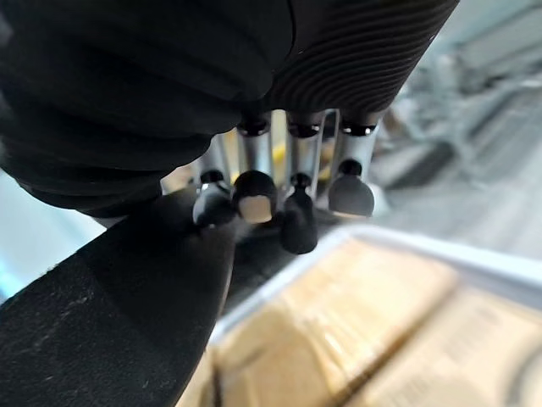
- the spot at (348,202) observed depth: 4.7 inches
- the spot at (118,164) distance from the spot at (105,192): 0.6 inches
- the spot at (100,196) depth from viewpoint: 2.9 inches
- spatial distance the spot at (144,164) to the spot at (100,196): 1.0 inches
- the spot at (301,82)–the spot at (356,212) distance: 2.6 inches
- farther one between the spot at (105,192) and the spot at (356,212): the spot at (356,212)
- the spot at (118,164) distance from viewpoint: 2.2 inches
